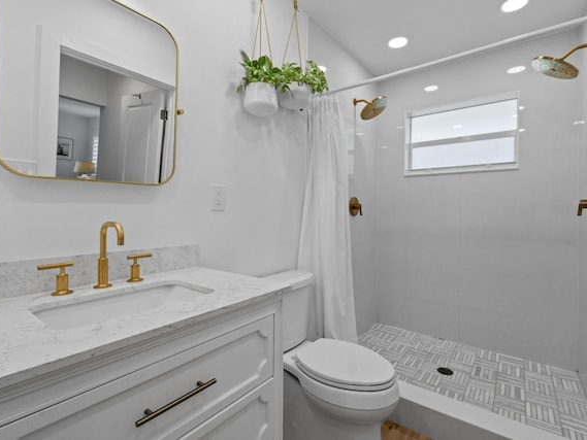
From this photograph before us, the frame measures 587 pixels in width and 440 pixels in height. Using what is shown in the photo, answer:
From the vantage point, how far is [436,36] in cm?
227

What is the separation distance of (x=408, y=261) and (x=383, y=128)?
1.30 m

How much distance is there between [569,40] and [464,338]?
7.78 ft

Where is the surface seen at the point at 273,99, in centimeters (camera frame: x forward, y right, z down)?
(157, -10, -62)

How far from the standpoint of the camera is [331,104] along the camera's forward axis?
1929 millimetres

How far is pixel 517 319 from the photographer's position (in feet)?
7.35

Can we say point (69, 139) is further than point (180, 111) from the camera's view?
No

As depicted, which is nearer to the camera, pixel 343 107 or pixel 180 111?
pixel 180 111

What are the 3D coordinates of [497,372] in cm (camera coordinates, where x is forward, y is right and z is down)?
(206, 143, 107)

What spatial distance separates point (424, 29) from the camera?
2.18 m

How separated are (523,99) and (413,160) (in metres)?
0.91

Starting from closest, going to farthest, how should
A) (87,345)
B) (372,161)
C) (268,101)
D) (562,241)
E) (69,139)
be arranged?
(87,345)
(69,139)
(268,101)
(562,241)
(372,161)

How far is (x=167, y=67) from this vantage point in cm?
129

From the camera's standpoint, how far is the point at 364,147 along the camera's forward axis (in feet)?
8.98

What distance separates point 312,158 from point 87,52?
1.25m

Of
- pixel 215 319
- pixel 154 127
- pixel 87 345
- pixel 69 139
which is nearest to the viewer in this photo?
pixel 87 345

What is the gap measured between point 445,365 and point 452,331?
0.45 metres

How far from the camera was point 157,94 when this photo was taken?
49.9 inches

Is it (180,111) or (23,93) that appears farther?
(180,111)

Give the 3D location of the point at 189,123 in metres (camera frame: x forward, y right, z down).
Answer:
(1.39, -0.47, -0.44)

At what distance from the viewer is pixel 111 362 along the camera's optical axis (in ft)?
2.04

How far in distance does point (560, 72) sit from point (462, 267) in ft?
5.02

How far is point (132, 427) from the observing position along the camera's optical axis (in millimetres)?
658
